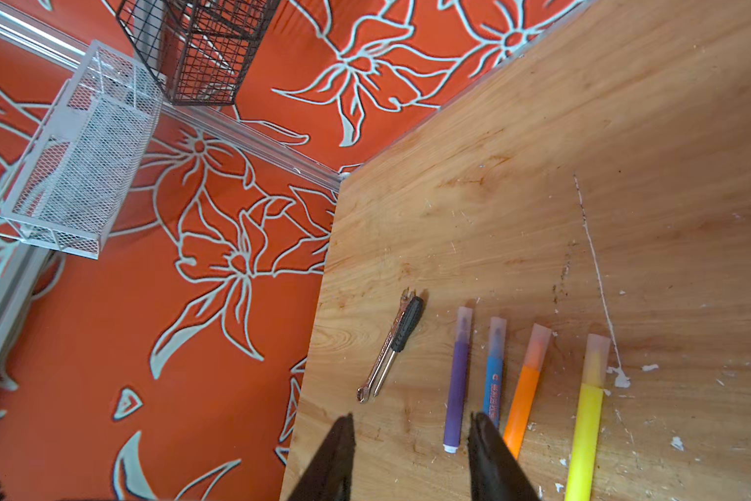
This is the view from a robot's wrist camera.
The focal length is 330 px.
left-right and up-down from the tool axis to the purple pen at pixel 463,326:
6 cm right, 15 cm down
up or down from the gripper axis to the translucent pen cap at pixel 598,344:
down
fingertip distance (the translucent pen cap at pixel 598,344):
22 cm
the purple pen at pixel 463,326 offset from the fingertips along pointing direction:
22 cm
